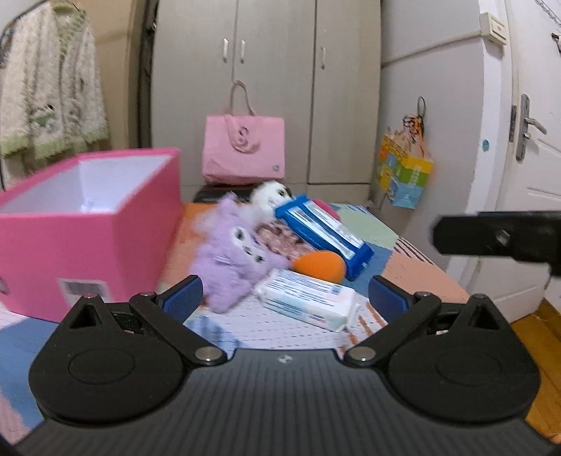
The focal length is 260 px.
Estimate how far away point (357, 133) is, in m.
1.186
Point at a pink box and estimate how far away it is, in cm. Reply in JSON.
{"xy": [92, 222], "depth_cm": 14.0}
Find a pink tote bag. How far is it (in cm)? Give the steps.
Position in the image: (244, 148)
Edges: (205, 132), (284, 132)
Apparent size = 284 - 205 = 79 px
True size ~ 31.4 cm
Distance from the camera = focal length * true size / apparent size = 260 * 31.4 / 79 = 103.3 cm
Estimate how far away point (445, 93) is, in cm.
70.9
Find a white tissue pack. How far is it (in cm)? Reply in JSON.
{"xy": [330, 306], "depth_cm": 21.5}
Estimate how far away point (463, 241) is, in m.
0.114
